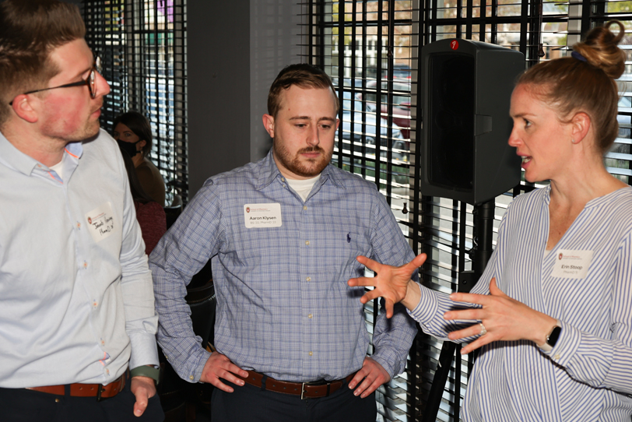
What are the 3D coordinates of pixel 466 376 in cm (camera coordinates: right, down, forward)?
(66, 73, 312)

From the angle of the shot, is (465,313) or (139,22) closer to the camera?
(465,313)

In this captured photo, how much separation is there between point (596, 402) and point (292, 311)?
87 centimetres

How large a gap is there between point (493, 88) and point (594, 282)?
0.76m

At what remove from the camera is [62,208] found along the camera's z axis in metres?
1.64

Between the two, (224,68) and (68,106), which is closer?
(68,106)

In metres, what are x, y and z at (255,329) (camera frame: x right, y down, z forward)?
(-0.18, 0.36, 2.14)

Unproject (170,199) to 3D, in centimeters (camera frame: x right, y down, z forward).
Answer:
(-121, -9, 579)

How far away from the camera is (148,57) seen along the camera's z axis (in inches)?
234

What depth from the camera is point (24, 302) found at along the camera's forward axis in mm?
1581

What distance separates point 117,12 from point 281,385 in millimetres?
5155

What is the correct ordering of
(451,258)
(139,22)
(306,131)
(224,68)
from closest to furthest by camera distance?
(306,131) → (451,258) → (224,68) → (139,22)

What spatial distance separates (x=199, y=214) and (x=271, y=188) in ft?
0.78

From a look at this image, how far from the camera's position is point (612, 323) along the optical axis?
1.57 m

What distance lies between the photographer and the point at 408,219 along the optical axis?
3.39 meters

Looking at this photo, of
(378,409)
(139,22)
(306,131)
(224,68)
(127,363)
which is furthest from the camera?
(139,22)

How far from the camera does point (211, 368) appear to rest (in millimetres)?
2169

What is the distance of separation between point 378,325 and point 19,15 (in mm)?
1588

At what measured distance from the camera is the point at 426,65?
234 cm

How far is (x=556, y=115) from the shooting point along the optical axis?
65.8 inches

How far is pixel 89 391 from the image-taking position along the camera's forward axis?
1.68 meters

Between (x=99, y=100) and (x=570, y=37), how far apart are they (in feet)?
5.54

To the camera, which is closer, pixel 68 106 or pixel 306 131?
pixel 68 106
